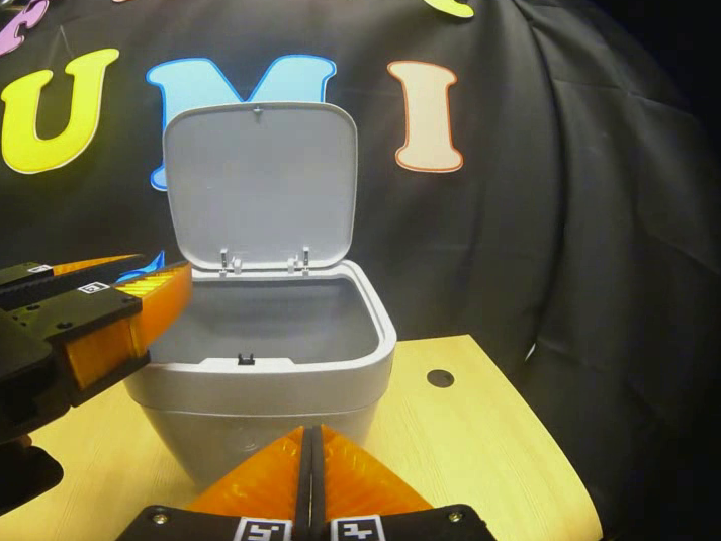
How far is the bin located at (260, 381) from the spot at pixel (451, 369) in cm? 53.1
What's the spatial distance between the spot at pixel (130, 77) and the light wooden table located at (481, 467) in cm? 94.6
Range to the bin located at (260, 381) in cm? 17.2
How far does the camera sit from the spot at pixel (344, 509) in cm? 7.2
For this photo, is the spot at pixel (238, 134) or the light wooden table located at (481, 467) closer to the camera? spot at pixel (238, 134)
